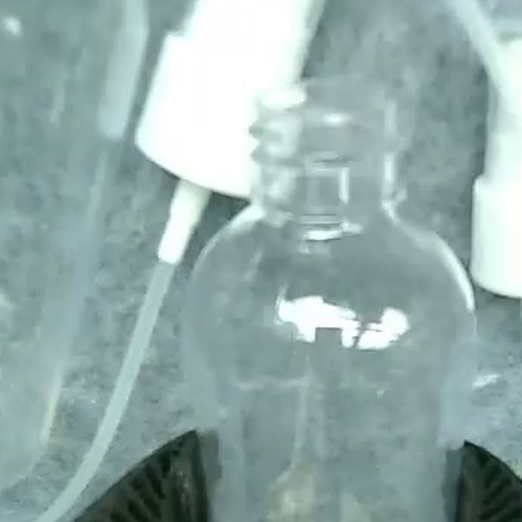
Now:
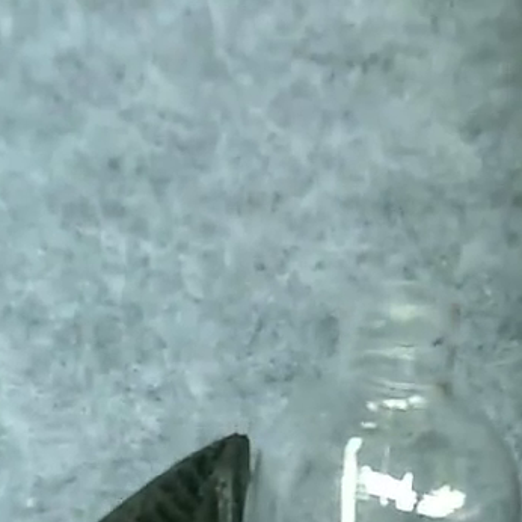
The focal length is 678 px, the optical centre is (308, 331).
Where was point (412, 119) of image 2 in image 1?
out of view
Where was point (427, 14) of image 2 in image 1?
out of view
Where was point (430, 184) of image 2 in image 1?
out of view
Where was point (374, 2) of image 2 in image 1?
out of view
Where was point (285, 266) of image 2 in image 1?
out of view
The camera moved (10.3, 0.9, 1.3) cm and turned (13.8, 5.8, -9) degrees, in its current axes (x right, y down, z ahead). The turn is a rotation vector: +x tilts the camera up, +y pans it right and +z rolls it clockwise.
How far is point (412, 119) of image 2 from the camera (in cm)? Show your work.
Same point in image 1: out of view, so can't triangulate
Depth ≈ 11.4 cm
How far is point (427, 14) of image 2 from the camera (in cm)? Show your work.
Same point in image 1: out of view, so can't triangulate
Depth ≈ 11.0 cm
